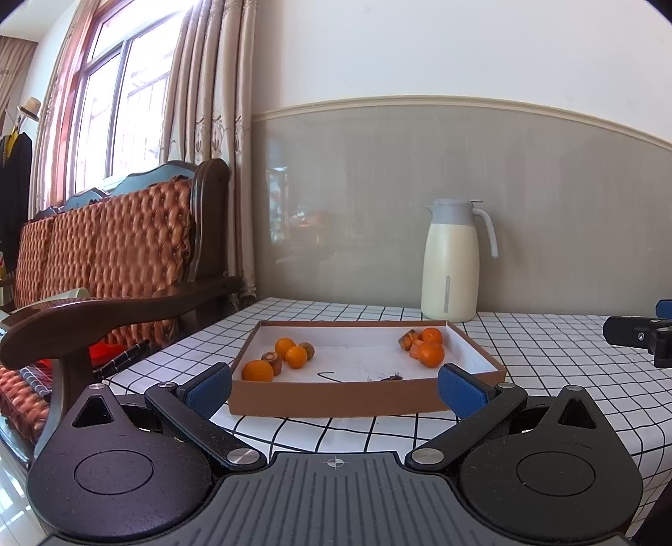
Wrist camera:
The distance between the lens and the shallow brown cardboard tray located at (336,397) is 32.2 centimeters.
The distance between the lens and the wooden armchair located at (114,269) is 80.1 centimeters.
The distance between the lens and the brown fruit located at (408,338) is 49.8 centimeters.
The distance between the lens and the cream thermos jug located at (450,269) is 63.8 centimeters.
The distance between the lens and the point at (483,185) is 70.9 centimeters.
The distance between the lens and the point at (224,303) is 84.4 centimeters.
